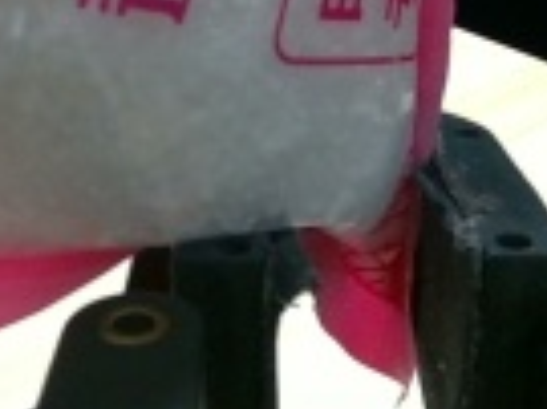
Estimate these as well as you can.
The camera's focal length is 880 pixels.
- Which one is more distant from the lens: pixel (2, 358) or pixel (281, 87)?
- Pixel (2, 358).
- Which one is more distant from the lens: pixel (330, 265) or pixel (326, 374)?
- Pixel (326, 374).
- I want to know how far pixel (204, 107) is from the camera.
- 0.07 metres.
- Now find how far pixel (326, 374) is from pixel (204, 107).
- 0.15 metres.
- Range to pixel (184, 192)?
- 0.08 metres.
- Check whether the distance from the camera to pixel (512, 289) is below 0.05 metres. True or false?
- False.
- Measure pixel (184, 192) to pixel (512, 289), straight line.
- 0.03 metres.
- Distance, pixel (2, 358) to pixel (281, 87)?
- 0.15 metres.
